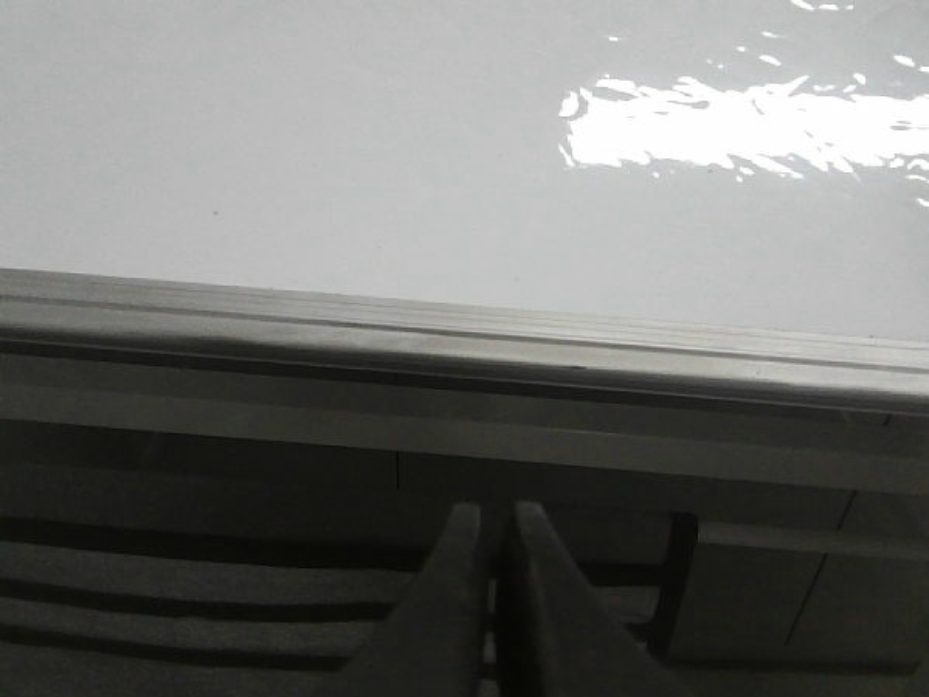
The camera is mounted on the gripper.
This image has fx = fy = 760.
Operator: How far is the whiteboard seen at (x=310, y=142) beyond where the jaws currently end, along the gripper axis? Tell me briefly.
Robot: Looks like 15.2cm.
Operator: Horizontal and vertical move so the jaws point at the whiteboard seen at (x=310, y=142)? Tell me briefly.
Robot: Translate 5.6cm to the left and 4.6cm up.
